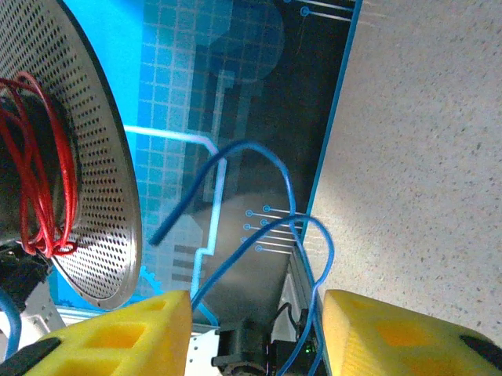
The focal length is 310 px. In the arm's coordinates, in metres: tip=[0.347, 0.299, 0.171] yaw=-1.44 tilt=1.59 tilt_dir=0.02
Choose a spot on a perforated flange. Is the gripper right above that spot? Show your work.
Perforated flange: pixel (44, 42)
Going straight down, the gripper lands: right of the picture
Gap right in the picture: about 0.060 m, ignoring height (the point only appears left of the landing spot because of the viewpoint)
Gap up in the picture: about 0.083 m
Picture right, in the arm's axes = (cos(yaw), sin(yaw)) = (cos(-1.44), sin(-1.44)) = (0.130, -0.991)
Picture up, in the arm's axes = (-sin(yaw), cos(yaw)) = (0.991, 0.130)
Move = gap right * picture right + gap up * picture up = 0.060 * (0.130, -0.991) + 0.083 * (0.991, 0.130) = (0.090, -0.049) m
Target = tip + move = (0.347, 0.299) + (0.090, -0.049) = (0.437, 0.250) m
Length of the move = sqrt(0.090^2 + (-0.049)^2) = 0.102 m
Lined up (within 0.02 m)? 0.102 >= 0.02, so no
